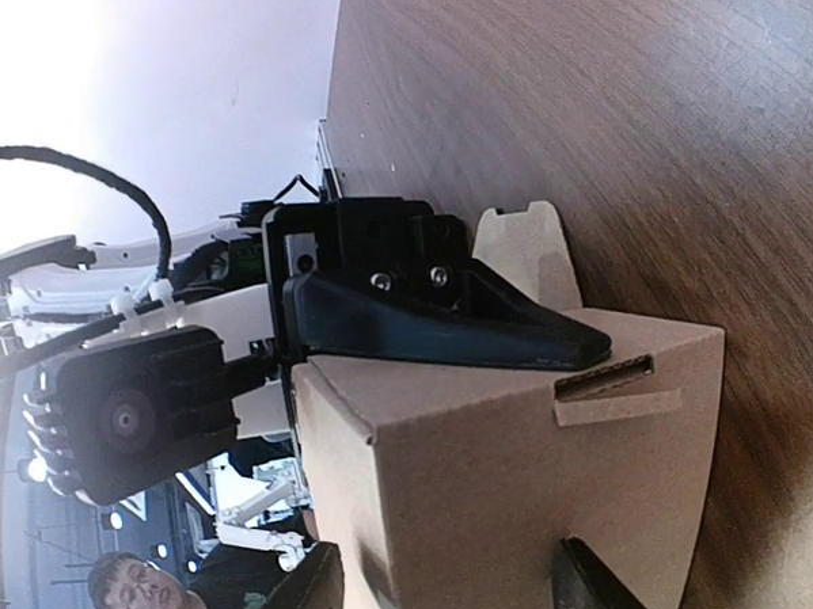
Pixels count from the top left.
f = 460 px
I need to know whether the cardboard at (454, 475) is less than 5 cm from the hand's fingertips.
Yes.

